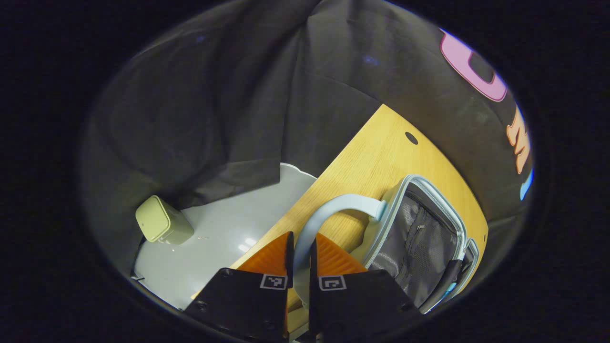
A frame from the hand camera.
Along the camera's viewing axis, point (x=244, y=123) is 0.564 m out.
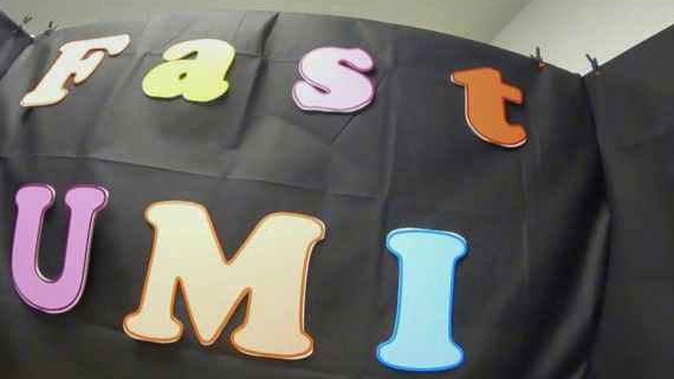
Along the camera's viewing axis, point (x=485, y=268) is 0.714 m out.
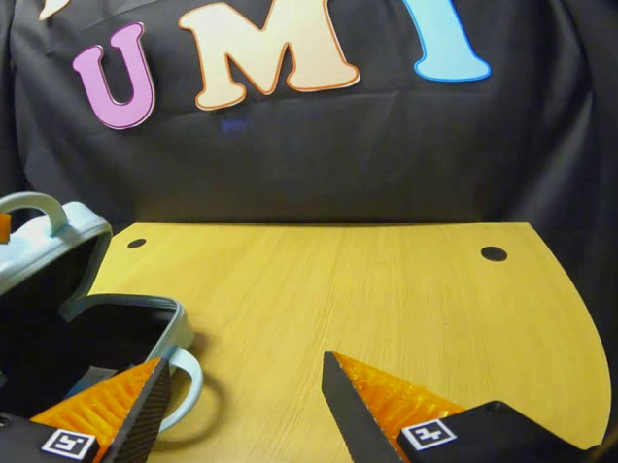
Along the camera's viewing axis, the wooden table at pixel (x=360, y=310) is 0.459 m out.
